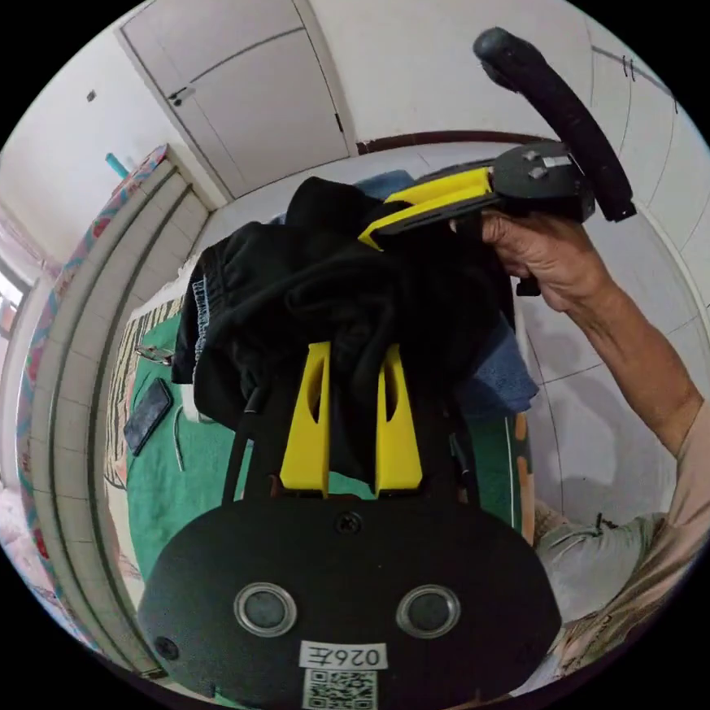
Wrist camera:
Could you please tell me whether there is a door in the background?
Yes, there is a closed door in the background.
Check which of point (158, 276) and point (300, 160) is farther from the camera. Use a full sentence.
Between point (158, 276) and point (300, 160), the greater distance from the camera belongs to point (300, 160).
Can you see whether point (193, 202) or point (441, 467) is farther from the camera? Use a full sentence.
Of point (193, 202) and point (441, 467), the one sitting further away is point (193, 202).
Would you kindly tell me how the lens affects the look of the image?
Strong circular fisheye distortion.
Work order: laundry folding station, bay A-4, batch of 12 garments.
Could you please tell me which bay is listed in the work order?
The work order lists bay A-4.
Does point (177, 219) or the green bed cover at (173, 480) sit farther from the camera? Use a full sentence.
Of point (177, 219) and the green bed cover at (173, 480), the one with the larger depth is point (177, 219).
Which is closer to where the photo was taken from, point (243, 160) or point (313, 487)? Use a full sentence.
Between point (243, 160) and point (313, 487), the one closer to the camera is point (313, 487).
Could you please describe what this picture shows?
A fisheye view shows two black and yellow grippers, one held in a person's hand, handling a dark garment over a green cloth surface in a tiled room.
